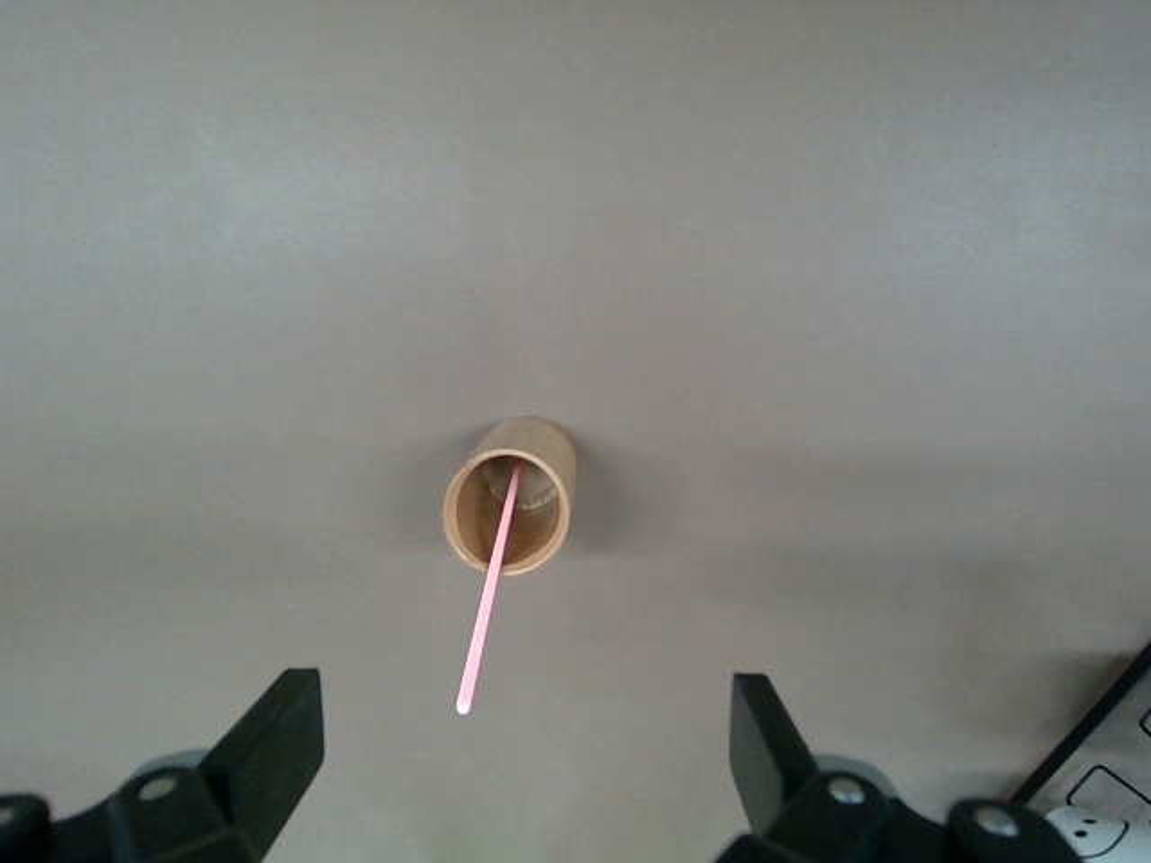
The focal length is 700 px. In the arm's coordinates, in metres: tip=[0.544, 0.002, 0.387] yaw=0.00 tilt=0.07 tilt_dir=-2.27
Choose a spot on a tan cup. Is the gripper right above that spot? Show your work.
Tan cup: at (533, 441)
Going straight down, the gripper lands at: (582, 427)
Offset right in the picture ≈ -0.030 m
Offset up in the picture ≈ 0.005 m, after correcting for the viewing angle (in raw pixels, the point is below the landing spot)
Picture right, in the arm's axes = (cos(yaw), sin(yaw)) = (cos(0.00), sin(0.00)) = (1.000, 0.000)
Picture up, in the arm's axes = (-sin(yaw), cos(yaw)) = (0.000, 1.000)
Move = offset right × picture right + offset up × picture up = -0.030 × (1.000, 0.000) + 0.005 × (0.000, 1.000) = (-0.030, 0.005) m
New position = tip + move = (0.544, 0.002) + (-0.030, 0.005) = (0.514, 0.007) m
Distance to move = √((-0.030)² + 0.005²) = 0.030 m
Lined up (within 0.02 m)? 0.030 ≥ 0.02, so no
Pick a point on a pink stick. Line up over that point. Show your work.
Pink stick: at (464, 696)
Going straight down, the gripper lands at: (582, 427)
Offset right in the picture ≈ -0.059 m
Offset up in the picture ≈ -0.113 m
Picture right, in the arm's axes = (cos(yaw), sin(yaw)) = (cos(0.00), sin(0.00)) = (1.000, 0.000)
Picture up, in the arm's axes = (-sin(yaw), cos(yaw)) = (0.000, 1.000)
Move = offset right × picture right + offset up × picture up = -0.059 × (1.000, 0.000) + (-0.113) × (0.000, 1.000) = (-0.059, -0.113) m
New position = tip + move = (0.544, 0.002) + (-0.059, -0.113) = (0.485, -0.111) m
Distance to move = √((-0.059)² + (-0.113)²) = 0.127 m
Lined up to begin with (within 0.02 m)? 0.127 ≥ 0.02, so no
